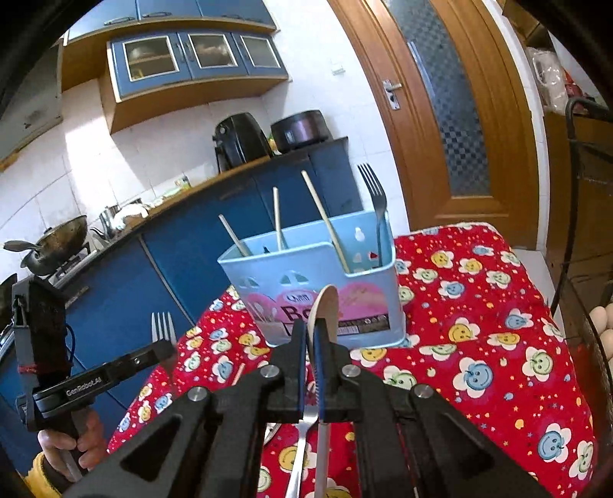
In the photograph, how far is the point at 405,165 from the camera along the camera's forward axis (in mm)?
1167

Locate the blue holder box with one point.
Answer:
(318, 284)

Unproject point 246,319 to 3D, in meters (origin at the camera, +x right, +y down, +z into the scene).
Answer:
(-0.107, 0.093, 0.393)

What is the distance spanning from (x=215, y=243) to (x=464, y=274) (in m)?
0.690

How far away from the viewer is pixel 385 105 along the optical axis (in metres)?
1.014

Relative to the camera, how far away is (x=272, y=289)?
0.805ft

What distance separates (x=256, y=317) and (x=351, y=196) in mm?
1241

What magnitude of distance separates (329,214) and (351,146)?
1.662 ft

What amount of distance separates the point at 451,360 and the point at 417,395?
158 millimetres

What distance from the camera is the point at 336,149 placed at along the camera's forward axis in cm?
123.7

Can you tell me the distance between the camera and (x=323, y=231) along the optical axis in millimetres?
262

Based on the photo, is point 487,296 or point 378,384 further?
point 487,296

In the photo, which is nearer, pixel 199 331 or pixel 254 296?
pixel 254 296

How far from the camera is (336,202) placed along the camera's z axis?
1260mm

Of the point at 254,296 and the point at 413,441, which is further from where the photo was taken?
the point at 254,296

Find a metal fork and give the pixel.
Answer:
[163,328]

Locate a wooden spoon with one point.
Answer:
[325, 310]

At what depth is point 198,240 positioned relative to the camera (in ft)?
2.212

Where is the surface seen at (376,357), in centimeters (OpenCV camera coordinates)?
(7.1, 9.3, 22.1)

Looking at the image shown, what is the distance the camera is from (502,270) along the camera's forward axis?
24.8 cm
